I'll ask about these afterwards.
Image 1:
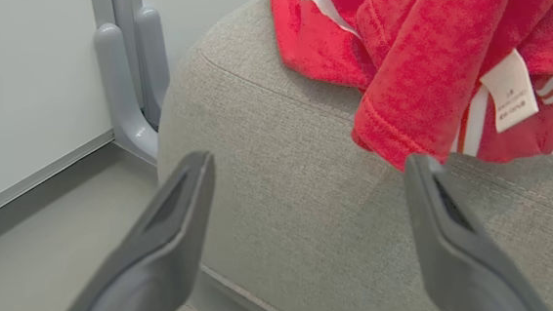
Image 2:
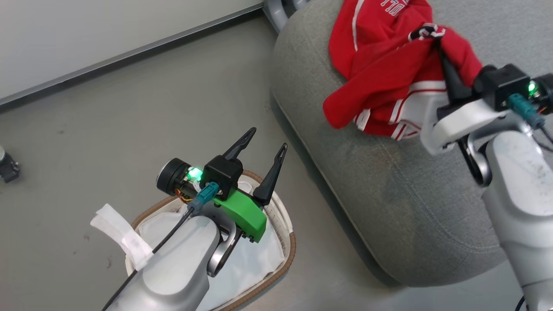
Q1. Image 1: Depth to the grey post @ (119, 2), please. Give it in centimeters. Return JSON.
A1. {"answer_cm": 63.0}

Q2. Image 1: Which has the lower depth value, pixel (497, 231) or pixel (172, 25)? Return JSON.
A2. {"answer": "pixel (497, 231)"}

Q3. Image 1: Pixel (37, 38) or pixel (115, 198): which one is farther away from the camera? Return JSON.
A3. {"answer": "pixel (115, 198)"}

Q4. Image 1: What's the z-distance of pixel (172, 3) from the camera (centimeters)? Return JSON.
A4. {"answer_cm": 70.5}

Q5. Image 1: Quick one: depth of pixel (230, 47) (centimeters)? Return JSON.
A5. {"answer_cm": 39.7}

